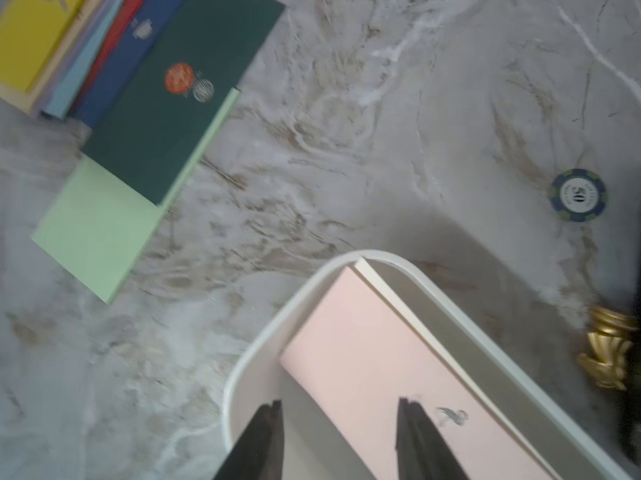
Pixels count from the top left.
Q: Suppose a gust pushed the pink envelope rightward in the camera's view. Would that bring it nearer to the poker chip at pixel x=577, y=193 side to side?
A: Yes
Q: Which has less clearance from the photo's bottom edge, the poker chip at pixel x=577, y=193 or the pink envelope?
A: The pink envelope
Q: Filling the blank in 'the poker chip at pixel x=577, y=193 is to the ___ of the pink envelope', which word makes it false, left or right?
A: Left
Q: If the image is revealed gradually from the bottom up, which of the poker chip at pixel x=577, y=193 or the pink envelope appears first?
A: The pink envelope
